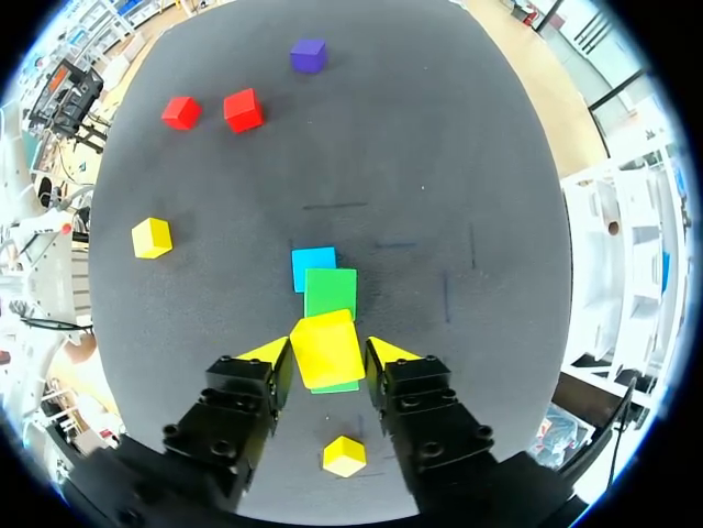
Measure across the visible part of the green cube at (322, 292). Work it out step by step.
True size ≈ 2.9 cm
Opposite edges: (304, 292), (355, 294)
Size in pixels = sqrt((355 - 304)^2 + (294 - 292)^2) = 51 px
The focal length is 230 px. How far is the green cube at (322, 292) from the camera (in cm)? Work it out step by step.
Depth = focal length * true size / size in pixels = 230 * 2.9 / 51 = 13.1 cm
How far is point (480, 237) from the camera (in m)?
0.188
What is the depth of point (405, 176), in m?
0.191
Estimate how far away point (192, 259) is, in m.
0.190
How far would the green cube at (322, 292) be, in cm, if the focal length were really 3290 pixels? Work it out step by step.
Depth = focal length * true size / size in pixels = 3290 * 2.9 / 51 = 187.1 cm
